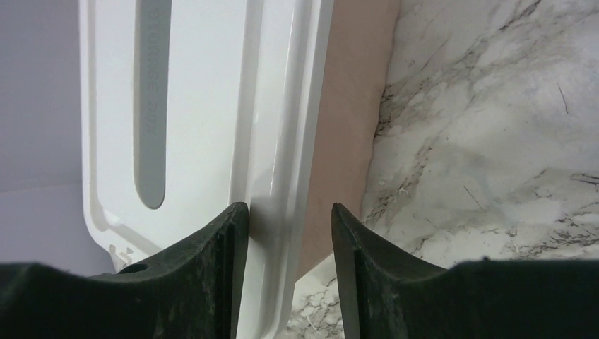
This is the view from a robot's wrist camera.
The axial distance from the jaws to the white lid is 1 in.
To bring the tool in line with the white lid, nudge it left.
